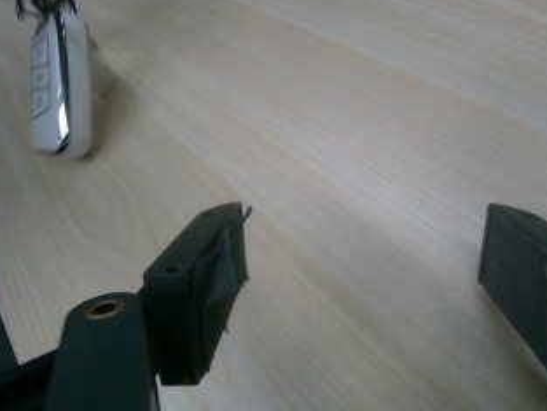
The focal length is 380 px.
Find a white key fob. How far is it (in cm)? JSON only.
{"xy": [62, 74], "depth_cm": 18.3}
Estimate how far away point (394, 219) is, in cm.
13.2
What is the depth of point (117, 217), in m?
0.175
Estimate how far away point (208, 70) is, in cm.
19.9
